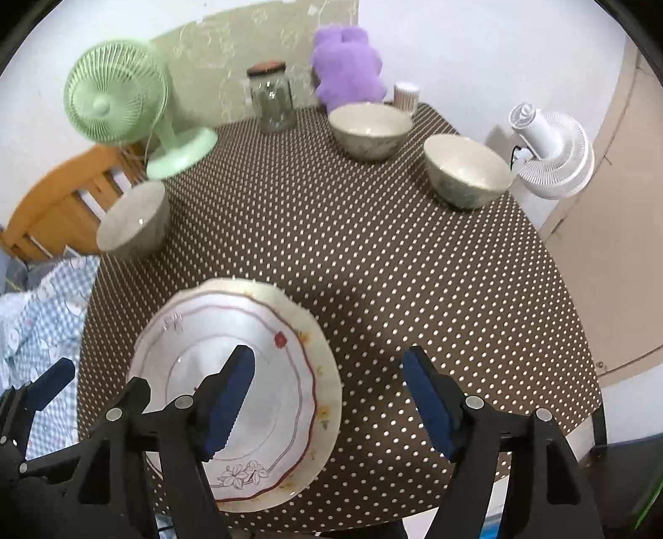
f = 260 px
> Estimate how far from the lens the cream plate at (326, 398) is.
169 millimetres
> If you stretched a string from the surface at (286, 413) straight to the cream plate at (326, 398), how long would it be?
31 millimetres
> Need to know the nearer one: the surface at (392, 251) or the surface at (387, 353).
the surface at (387, 353)
> What is the depth value of the surface at (486, 305)?
246 millimetres
> the camera and the surface at (286, 413) less than 300 millimetres apart? Yes or no?
yes
